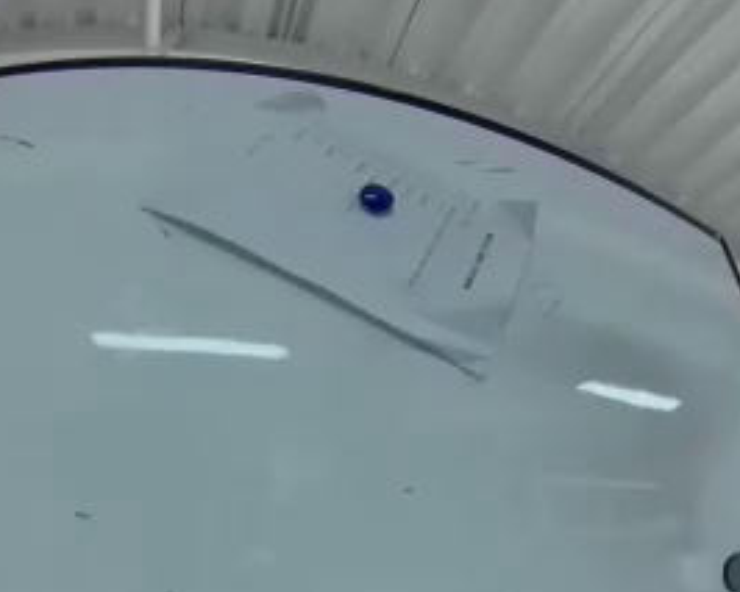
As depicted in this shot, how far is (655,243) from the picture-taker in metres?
0.518

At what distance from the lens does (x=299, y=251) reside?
1.032 ft

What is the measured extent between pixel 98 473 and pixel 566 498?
0.303 m

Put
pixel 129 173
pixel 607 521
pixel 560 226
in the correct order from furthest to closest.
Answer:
1. pixel 560 226
2. pixel 129 173
3. pixel 607 521

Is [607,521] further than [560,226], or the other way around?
[560,226]

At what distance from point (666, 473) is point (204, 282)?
406mm

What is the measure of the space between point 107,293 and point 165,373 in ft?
0.239

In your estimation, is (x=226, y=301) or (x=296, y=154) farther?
(x=296, y=154)

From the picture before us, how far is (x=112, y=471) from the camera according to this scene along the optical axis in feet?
0.623

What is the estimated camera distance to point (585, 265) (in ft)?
1.387

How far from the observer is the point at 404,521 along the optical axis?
0.710ft

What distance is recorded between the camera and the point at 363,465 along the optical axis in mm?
230

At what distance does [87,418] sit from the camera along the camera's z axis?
0.204 metres

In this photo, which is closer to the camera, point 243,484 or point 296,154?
point 243,484

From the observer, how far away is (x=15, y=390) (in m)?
0.201

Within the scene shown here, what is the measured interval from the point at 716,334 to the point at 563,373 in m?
0.324

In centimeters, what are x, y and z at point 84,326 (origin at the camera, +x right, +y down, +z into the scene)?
(-17.4, 0.8, 23.7)

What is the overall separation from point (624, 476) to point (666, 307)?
0.820ft

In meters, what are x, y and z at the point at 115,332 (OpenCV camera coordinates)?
(-0.155, 0.013, 0.240)

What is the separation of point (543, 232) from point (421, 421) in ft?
0.868

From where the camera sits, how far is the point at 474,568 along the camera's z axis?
209 millimetres

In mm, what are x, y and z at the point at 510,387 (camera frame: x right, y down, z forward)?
(104, 63, 299)

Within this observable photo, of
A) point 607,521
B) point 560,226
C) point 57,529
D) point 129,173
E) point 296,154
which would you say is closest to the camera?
point 57,529
